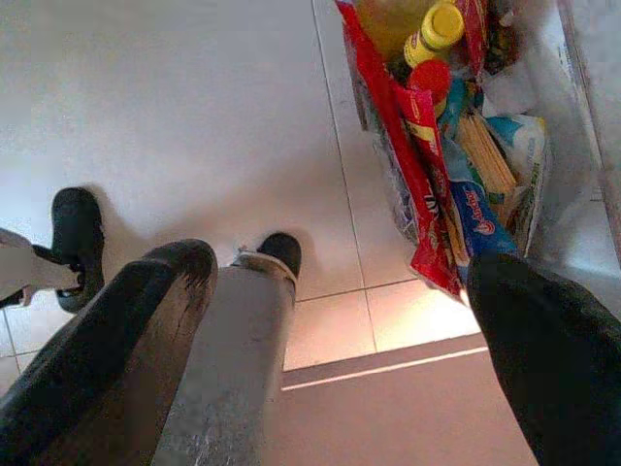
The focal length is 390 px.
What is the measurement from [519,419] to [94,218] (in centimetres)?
65.8

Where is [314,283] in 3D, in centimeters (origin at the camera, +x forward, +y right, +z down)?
(64.6, 0.7, 9.1)

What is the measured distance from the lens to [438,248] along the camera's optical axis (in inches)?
15.44

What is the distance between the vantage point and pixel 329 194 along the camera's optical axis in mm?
625

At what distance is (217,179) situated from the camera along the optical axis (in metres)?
0.614

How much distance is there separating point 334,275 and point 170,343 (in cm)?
58.2

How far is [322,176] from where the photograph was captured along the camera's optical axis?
61.9 cm

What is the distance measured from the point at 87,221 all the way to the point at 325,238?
37.1 centimetres

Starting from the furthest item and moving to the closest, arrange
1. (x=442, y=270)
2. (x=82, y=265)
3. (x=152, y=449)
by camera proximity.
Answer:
(x=82, y=265) > (x=442, y=270) > (x=152, y=449)

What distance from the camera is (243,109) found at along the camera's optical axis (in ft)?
1.963

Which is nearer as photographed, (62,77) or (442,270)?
(442,270)

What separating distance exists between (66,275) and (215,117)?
0.303 metres

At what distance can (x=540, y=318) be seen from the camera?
73mm

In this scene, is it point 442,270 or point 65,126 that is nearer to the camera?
point 442,270

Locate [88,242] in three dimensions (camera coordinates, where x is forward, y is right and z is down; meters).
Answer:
(0.595, -0.337, 0.020)

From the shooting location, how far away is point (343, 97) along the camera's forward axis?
60.1 centimetres

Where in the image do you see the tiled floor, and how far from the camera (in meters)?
(175, 116), 0.598 meters

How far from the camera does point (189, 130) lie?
60.1 cm
